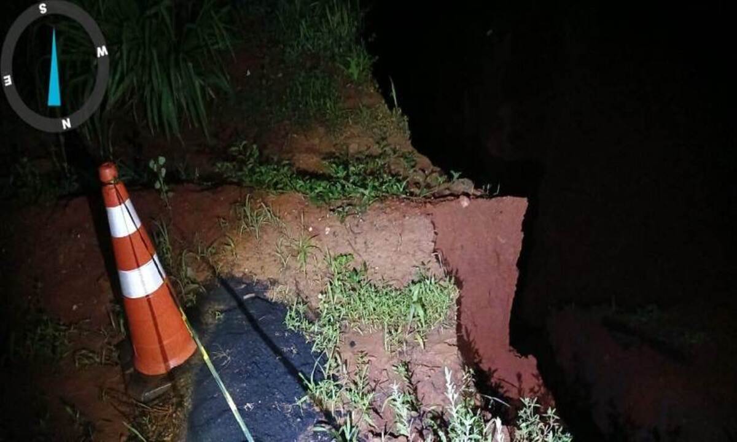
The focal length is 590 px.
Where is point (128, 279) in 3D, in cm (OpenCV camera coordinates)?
(-98, 24, 240)

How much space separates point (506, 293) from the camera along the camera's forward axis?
333 cm

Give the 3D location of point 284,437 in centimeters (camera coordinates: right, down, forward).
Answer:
(-32, 82, 223)

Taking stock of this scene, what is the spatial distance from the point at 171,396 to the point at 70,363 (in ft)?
1.71

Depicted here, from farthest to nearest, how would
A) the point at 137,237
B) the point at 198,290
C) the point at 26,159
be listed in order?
the point at 26,159 > the point at 198,290 > the point at 137,237

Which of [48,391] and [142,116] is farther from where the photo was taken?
[142,116]

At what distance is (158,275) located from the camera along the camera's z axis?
8.08ft

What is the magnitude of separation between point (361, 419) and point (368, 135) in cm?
198

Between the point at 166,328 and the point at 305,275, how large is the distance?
705 mm

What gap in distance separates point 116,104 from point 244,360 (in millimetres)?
2193

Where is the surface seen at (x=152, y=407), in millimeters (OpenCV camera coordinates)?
(-868, 752, 2373)

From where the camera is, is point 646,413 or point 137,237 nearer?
point 137,237

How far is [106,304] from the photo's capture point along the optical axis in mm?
2805

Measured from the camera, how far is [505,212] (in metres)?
3.24

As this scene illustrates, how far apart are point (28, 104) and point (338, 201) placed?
7.41ft

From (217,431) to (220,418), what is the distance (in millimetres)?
56

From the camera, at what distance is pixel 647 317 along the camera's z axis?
4.21 metres

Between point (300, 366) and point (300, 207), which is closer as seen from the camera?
point (300, 366)

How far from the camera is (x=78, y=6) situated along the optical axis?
3.81 m

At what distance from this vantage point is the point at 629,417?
3.63 meters

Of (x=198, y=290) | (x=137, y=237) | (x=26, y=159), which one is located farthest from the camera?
(x=26, y=159)

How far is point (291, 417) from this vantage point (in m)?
2.30

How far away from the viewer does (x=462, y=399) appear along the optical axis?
2352 millimetres
